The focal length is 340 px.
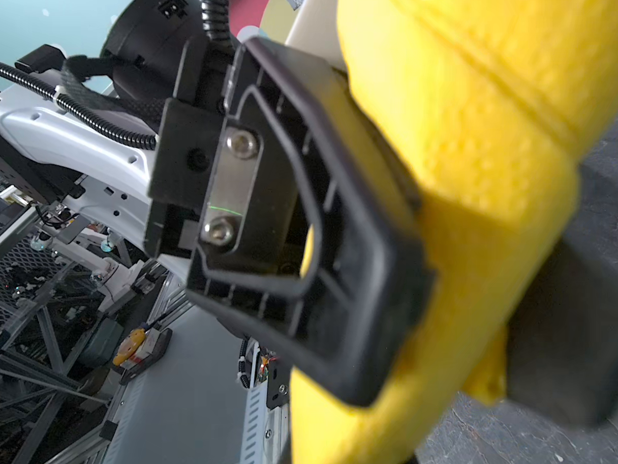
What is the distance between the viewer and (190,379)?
2.250 ft

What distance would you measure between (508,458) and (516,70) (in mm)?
323

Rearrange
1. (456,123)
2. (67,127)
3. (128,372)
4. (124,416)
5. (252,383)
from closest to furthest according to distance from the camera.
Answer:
(456,123) < (67,127) < (252,383) < (124,416) < (128,372)

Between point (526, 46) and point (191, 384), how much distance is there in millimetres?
733

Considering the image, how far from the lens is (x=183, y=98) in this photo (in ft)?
0.34

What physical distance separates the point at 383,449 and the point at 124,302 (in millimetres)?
1471

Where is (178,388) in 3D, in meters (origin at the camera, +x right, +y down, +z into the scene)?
(-0.241, 0.273, 0.697)

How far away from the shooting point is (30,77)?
289mm

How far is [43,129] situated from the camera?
0.914ft

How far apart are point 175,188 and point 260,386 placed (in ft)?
1.56

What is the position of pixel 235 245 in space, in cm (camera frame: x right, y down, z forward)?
(-1.7, 0.3, 8.6)

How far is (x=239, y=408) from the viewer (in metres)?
0.54

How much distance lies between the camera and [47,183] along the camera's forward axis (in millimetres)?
331

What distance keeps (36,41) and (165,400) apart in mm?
633

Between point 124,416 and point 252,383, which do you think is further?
point 124,416

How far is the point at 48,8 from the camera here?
592 mm

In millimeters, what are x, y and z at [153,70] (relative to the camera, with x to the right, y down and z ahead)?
(-69, -69, 160)

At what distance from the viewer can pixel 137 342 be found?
846 millimetres

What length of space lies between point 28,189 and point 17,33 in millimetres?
456

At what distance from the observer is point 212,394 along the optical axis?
0.61 m

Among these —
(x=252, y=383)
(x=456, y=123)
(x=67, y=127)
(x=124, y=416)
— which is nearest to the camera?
(x=456, y=123)

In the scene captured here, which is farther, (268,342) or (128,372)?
(128,372)

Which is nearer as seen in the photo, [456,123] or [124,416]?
[456,123]
